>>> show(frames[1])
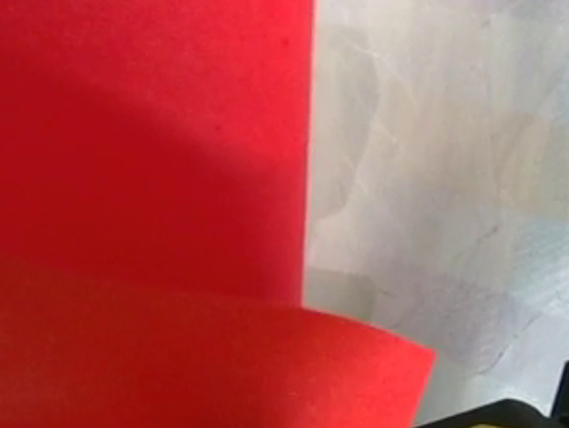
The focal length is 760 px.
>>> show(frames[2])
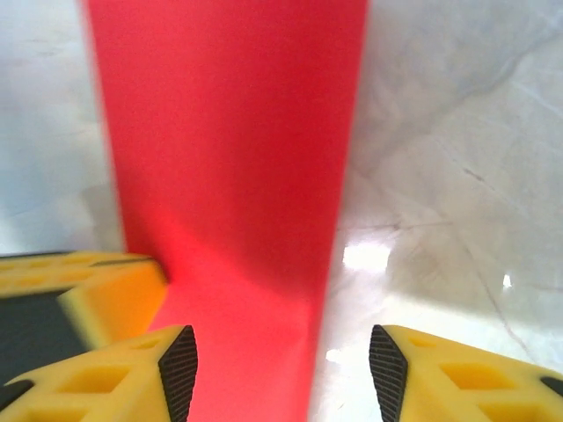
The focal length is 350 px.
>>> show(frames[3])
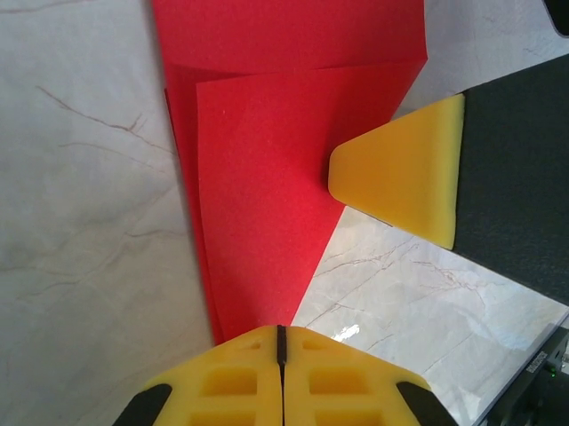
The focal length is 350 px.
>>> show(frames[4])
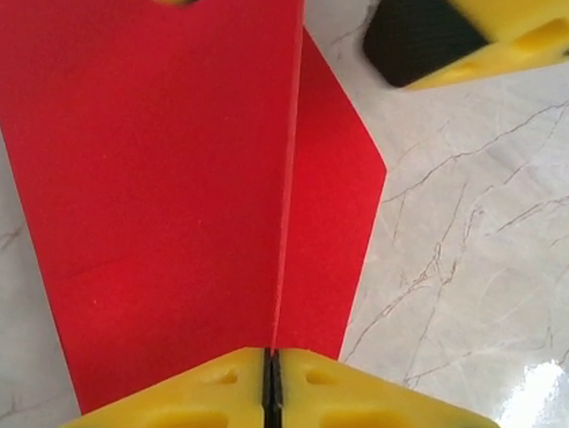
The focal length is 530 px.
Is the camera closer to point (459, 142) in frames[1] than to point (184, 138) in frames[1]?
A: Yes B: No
B: No
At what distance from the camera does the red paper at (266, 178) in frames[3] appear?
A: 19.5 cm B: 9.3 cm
B: 9.3 cm
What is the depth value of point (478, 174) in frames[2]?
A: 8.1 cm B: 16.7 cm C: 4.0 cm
A: 8.1 cm
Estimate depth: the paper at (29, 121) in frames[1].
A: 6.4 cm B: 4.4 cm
A: 6.4 cm
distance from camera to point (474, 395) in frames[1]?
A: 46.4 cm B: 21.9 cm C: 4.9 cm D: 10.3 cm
B: 21.9 cm
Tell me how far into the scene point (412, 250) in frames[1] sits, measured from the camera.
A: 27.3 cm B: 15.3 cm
B: 15.3 cm
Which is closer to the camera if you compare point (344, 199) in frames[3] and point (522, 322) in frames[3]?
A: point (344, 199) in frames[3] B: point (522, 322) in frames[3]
A: point (344, 199) in frames[3]
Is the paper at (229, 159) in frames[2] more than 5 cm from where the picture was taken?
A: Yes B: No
A: Yes
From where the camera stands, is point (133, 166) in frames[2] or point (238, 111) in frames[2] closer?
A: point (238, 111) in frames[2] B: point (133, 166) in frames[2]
A: point (238, 111) in frames[2]
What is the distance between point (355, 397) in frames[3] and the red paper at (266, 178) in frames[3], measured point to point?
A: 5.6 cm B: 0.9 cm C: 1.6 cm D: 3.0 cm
A: 5.6 cm
